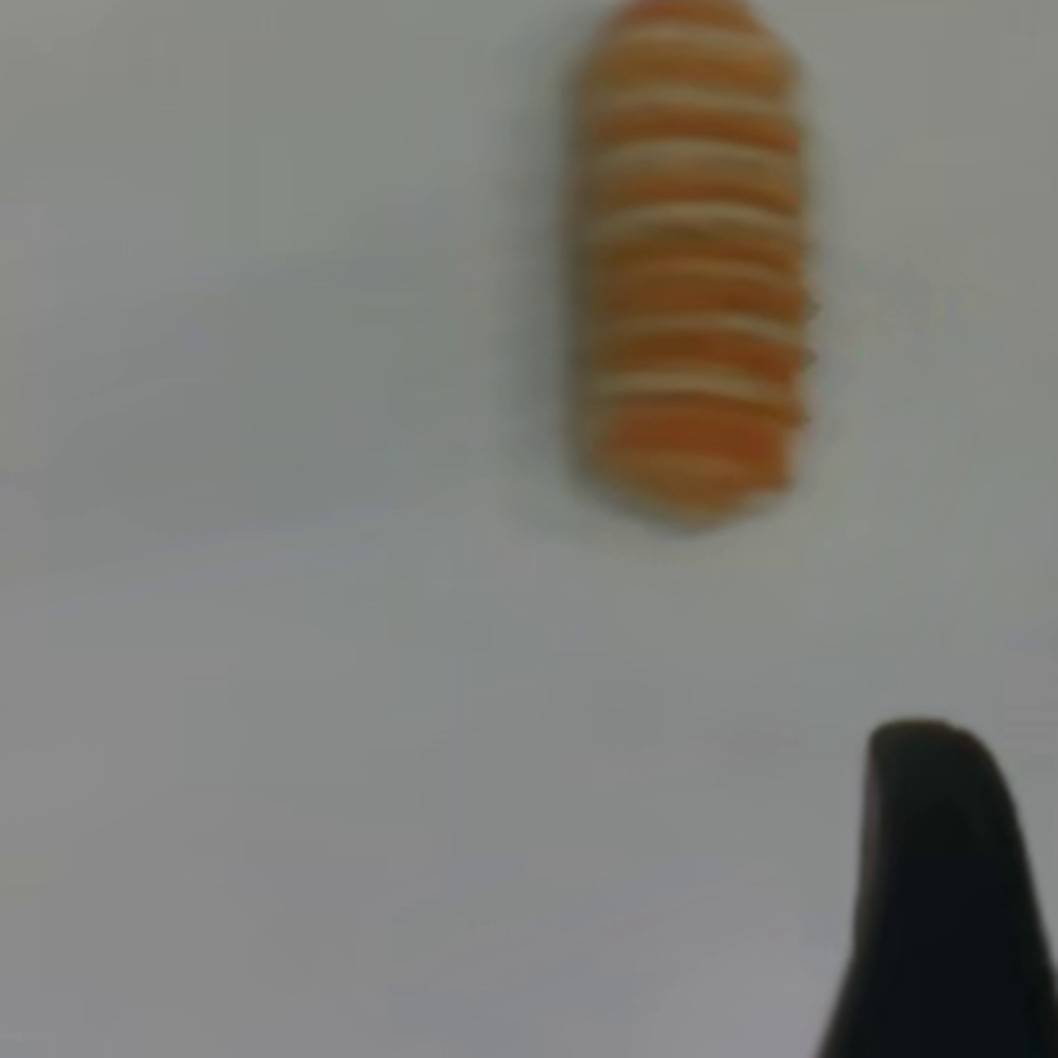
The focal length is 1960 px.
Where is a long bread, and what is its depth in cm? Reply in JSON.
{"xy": [694, 245], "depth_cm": 49.5}
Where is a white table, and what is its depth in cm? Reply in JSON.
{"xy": [49, 588], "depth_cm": 50.0}
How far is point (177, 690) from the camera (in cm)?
49.0
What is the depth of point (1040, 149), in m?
0.55
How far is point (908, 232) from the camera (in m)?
0.54
